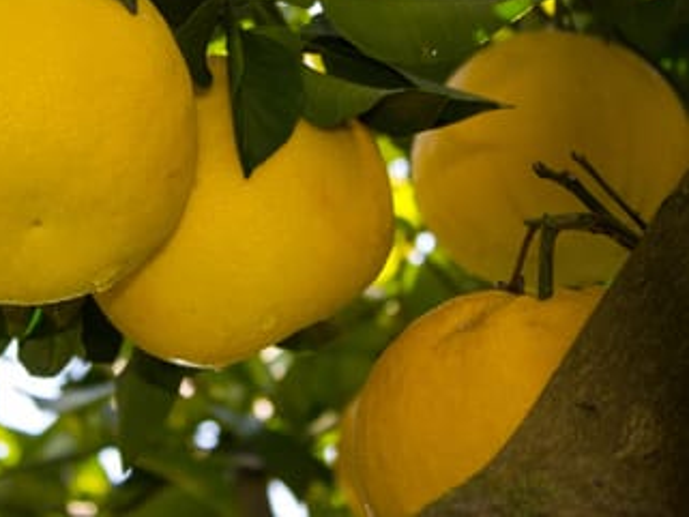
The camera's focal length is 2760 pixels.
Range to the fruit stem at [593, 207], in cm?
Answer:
Approximately 101.8 cm.
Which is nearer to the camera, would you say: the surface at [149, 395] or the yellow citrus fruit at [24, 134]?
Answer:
Should be the yellow citrus fruit at [24, 134].
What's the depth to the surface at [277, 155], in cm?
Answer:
I'd say 97.0 cm.
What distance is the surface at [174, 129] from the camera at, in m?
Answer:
Close to 0.899 m.
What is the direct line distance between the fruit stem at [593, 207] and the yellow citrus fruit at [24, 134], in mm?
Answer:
Looks like 256 mm.
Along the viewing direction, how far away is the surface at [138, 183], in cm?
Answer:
That's 88.6 cm.
